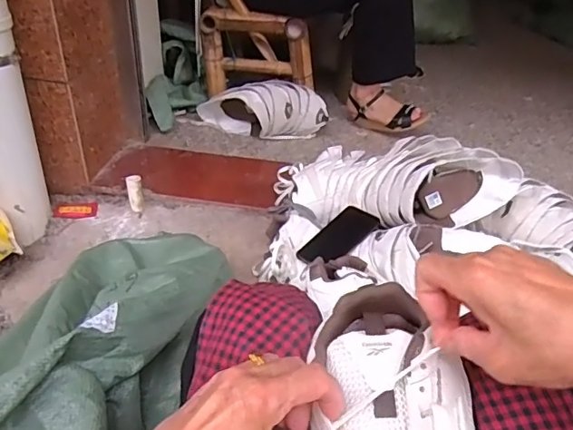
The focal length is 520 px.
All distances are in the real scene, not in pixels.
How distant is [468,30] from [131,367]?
193.4cm

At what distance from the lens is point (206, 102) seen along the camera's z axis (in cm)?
141.3

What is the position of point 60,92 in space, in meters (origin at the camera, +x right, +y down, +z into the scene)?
(-0.457, -0.247, 1.043)

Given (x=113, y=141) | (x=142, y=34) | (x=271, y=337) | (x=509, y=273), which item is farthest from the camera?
(x=142, y=34)

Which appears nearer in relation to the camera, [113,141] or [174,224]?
[174,224]

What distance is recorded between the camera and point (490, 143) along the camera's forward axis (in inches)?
55.63

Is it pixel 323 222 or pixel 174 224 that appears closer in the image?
pixel 323 222

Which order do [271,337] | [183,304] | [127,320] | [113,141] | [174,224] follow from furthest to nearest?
[113,141]
[174,224]
[183,304]
[127,320]
[271,337]

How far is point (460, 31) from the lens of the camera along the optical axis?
6.625 feet

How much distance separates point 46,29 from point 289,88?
0.584 metres

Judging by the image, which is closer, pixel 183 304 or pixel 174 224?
pixel 183 304

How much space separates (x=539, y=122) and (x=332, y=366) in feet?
4.653

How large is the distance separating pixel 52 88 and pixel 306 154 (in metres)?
0.612

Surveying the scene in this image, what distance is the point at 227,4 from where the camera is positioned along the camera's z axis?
52.78 inches

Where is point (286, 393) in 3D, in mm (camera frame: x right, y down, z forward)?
(0, 107, 309)

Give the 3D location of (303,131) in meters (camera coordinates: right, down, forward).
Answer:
(0.044, -0.219, 1.365)

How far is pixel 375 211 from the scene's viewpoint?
0.968m

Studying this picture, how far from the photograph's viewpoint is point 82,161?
1138 millimetres

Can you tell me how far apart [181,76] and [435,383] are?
1335mm

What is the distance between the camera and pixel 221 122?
1419 millimetres

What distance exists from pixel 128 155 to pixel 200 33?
386 millimetres

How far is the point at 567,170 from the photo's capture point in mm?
1332

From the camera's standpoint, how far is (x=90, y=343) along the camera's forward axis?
0.527 meters
